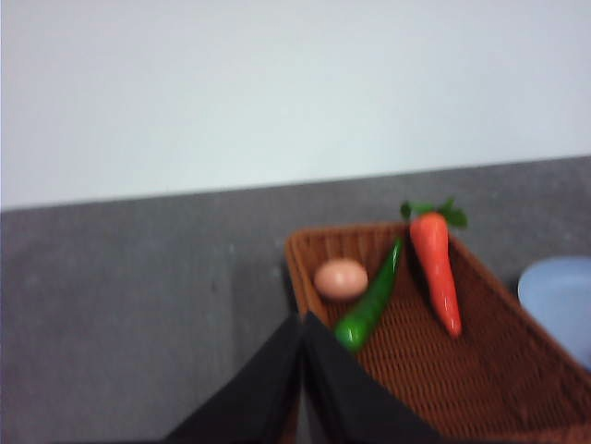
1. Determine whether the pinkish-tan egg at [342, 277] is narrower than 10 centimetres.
yes
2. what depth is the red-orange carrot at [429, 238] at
The red-orange carrot at [429, 238] sits about 45.9 centimetres away.
